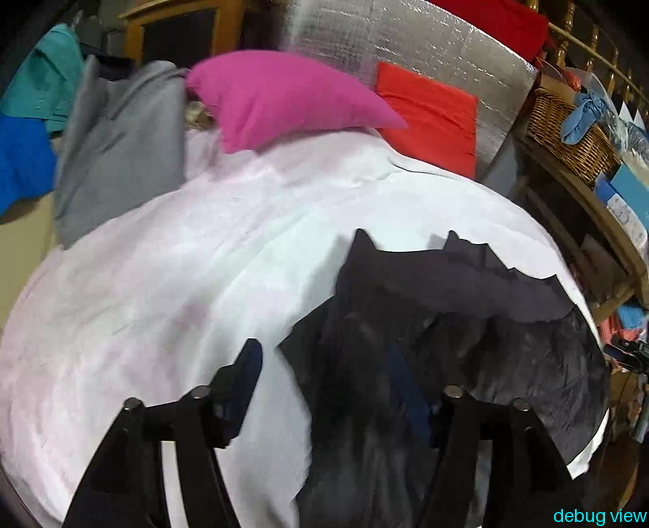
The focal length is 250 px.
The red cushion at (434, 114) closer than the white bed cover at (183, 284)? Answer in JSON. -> {"value": false}
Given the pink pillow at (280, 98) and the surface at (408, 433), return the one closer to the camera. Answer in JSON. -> {"value": "surface at (408, 433)"}
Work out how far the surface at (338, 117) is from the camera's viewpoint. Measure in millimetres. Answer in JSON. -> {"value_mm": 322}
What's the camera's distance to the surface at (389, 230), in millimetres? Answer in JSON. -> {"value_mm": 358}
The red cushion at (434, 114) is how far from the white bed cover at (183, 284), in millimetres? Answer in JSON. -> {"value_mm": 766}
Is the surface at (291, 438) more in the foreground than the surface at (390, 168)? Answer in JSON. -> {"value": true}
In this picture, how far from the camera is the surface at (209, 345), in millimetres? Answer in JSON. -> {"value_mm": 196}
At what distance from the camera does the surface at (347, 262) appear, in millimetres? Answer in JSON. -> {"value_mm": 254}
